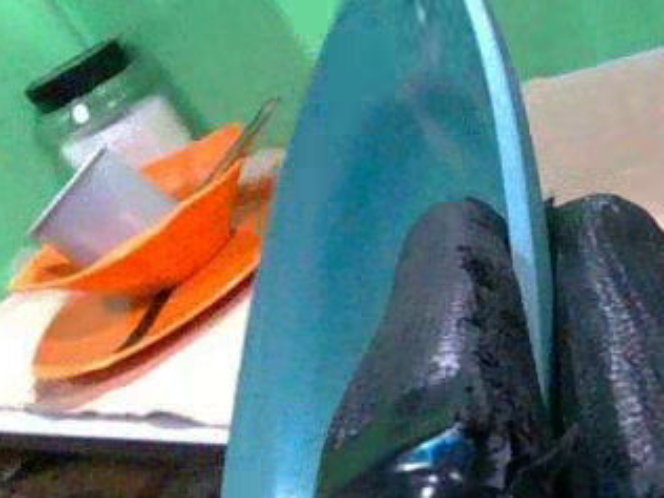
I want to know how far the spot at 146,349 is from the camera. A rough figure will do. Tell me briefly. It's 57 cm away.
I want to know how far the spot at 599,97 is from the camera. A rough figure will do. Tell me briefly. It's 52 cm away.
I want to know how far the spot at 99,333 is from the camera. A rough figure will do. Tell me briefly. It's 64 cm away.
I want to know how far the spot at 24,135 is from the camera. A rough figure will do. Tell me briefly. It's 86 cm away.
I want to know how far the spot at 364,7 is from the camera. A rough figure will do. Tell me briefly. It's 19 cm away.
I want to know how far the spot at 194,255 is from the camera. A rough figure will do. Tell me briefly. It's 60 cm away.
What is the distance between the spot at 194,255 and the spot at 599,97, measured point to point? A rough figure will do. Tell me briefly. Looks like 29 cm.
